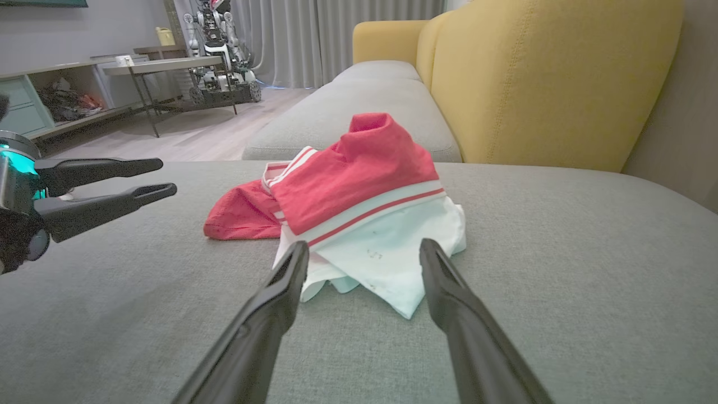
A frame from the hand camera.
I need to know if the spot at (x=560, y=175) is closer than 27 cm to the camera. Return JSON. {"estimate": false}
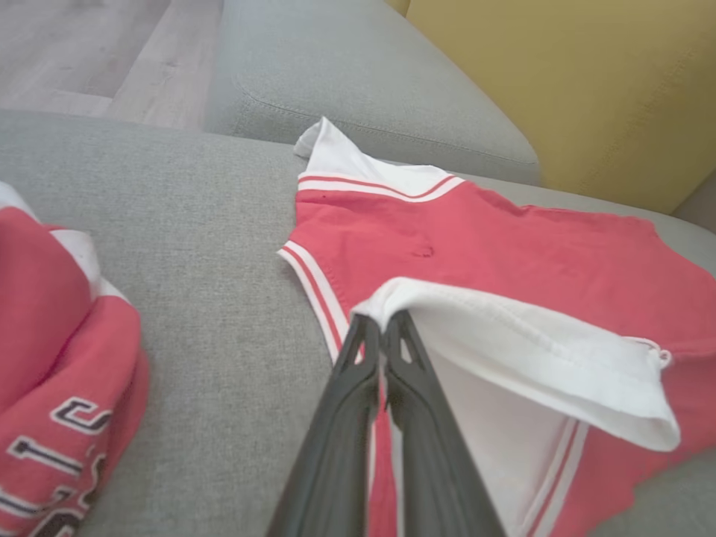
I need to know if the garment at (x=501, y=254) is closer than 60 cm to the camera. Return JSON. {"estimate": true}
